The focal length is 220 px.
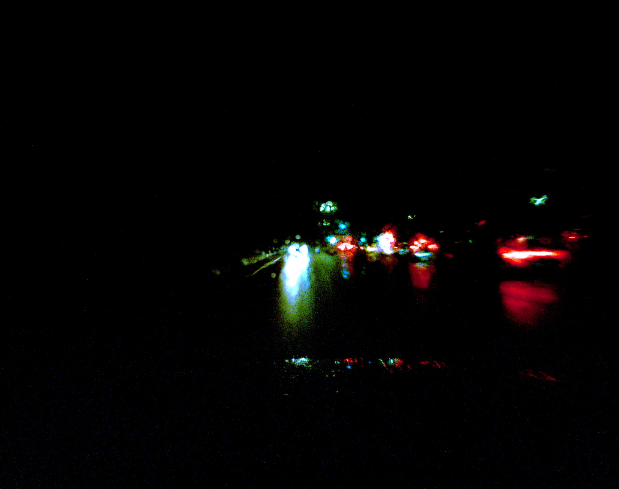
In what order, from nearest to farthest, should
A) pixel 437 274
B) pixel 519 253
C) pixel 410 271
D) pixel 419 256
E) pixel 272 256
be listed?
1. pixel 519 253
2. pixel 437 274
3. pixel 410 271
4. pixel 419 256
5. pixel 272 256

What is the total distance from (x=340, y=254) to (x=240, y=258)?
17.9 m

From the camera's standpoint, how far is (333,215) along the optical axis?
2922cm

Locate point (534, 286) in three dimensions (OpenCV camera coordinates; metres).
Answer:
(7.78, 1.37, 7.56)

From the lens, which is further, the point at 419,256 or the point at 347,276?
the point at 419,256

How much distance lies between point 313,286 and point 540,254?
836cm

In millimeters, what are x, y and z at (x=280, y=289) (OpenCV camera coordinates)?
(-1131, 1603, 8175)

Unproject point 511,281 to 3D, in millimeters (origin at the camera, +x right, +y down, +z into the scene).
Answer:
(7663, 1331, 8276)

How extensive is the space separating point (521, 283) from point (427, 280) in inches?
120

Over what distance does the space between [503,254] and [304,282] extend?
805cm

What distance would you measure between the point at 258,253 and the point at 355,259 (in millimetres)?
9138

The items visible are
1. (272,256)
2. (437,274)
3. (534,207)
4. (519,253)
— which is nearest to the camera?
(519,253)

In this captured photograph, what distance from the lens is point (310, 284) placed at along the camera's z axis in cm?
895

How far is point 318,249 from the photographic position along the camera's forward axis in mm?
29519

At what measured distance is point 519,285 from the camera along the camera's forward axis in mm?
7992

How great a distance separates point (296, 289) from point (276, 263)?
11.3 meters

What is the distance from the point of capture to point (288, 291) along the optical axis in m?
7.76

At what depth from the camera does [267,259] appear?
20.7 m

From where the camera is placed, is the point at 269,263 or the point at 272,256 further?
the point at 272,256

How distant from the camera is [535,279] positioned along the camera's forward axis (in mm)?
8284

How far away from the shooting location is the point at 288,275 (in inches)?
466

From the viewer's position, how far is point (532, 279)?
8.29 meters
